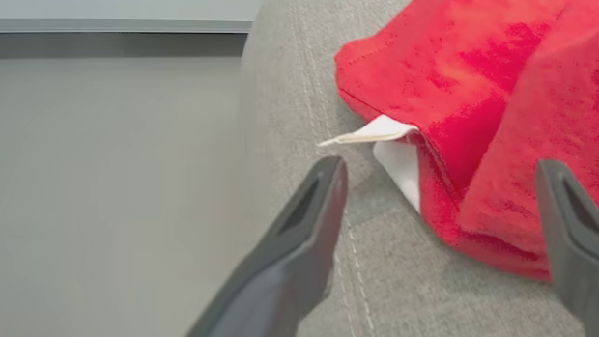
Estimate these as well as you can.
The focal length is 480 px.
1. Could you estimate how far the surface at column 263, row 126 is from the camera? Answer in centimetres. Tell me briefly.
Close to 30.2 cm.
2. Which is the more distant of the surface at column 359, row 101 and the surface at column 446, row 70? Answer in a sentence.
The farther one is the surface at column 359, row 101.
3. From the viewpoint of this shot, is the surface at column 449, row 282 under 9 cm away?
no
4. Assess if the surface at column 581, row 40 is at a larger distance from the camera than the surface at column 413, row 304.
no
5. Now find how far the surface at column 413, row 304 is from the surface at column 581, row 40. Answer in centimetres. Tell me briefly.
Looks like 11.6 cm.
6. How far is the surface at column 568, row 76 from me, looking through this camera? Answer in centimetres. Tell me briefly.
11.9 cm, roughly.
